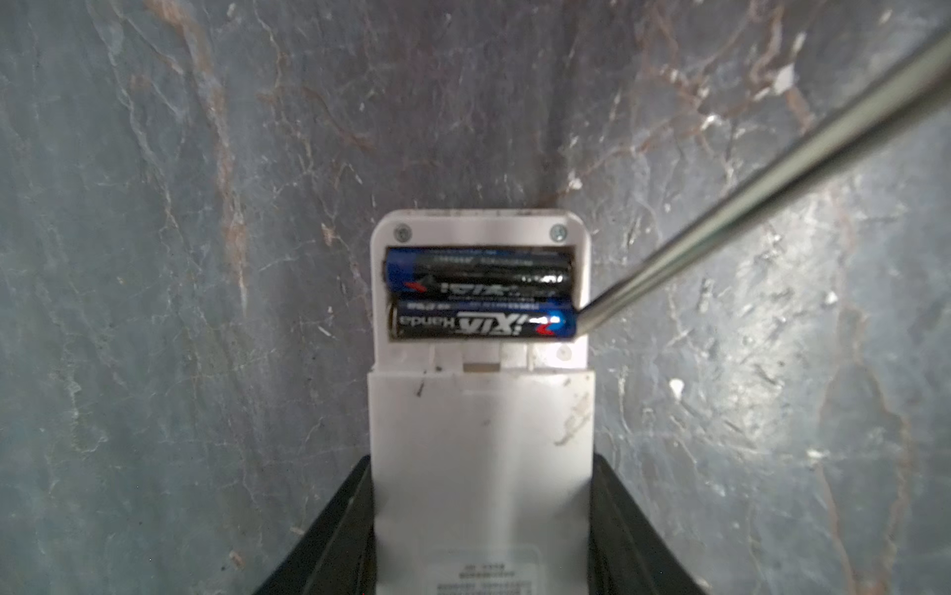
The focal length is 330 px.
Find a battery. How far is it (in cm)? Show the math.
Location: (421, 319)
Edges: (391, 318), (575, 318)
Span in pixels = 575 - 391 = 184 px
True span: about 4.4 cm
Distance from the camera = focal length * true span / span in pixels = 330 * 4.4 / 184 = 7.9 cm
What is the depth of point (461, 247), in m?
0.078
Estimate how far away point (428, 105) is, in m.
0.096
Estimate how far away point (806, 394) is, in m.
0.081
